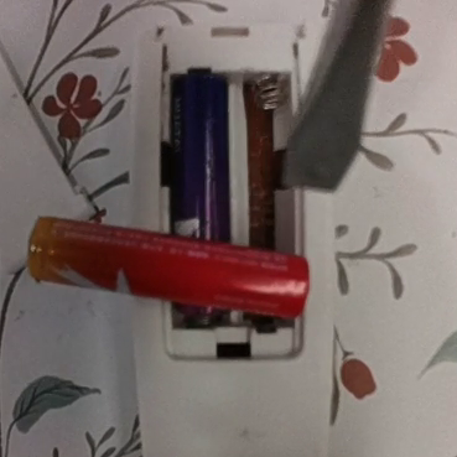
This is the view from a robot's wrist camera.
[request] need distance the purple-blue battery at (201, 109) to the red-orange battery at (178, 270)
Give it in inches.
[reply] 1.2 in.
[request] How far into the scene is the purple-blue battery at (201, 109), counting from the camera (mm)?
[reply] 71 mm.
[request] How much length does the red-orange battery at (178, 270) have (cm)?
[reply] 4.4 cm.
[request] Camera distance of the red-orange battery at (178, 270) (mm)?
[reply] 62 mm.
